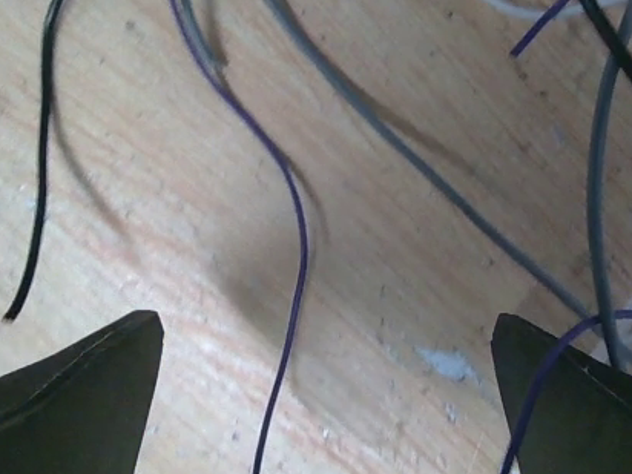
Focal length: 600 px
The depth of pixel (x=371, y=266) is sixteen centimetres.
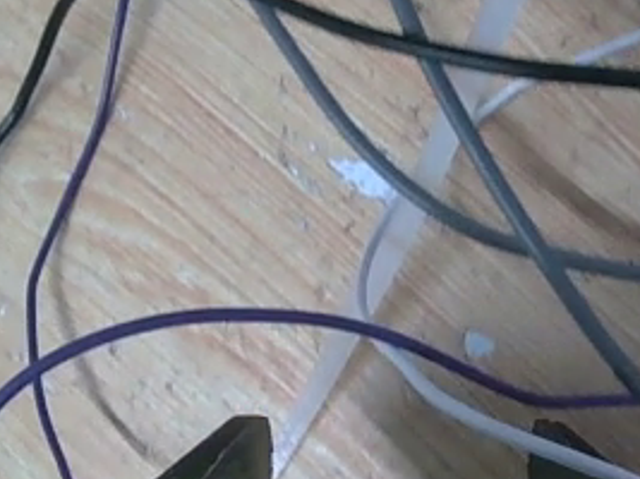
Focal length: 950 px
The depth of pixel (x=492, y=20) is sixteen centimetres.
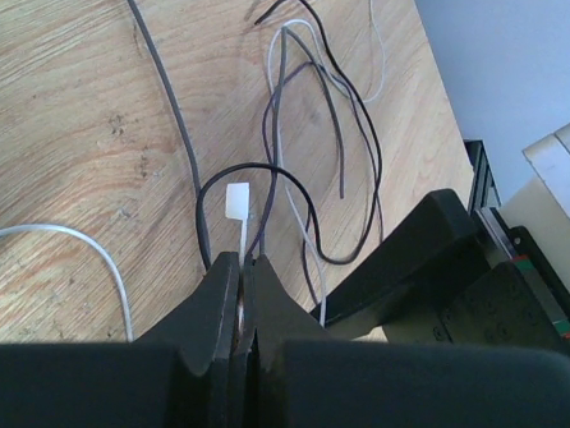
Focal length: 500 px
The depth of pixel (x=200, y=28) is twenty-five centimetres.
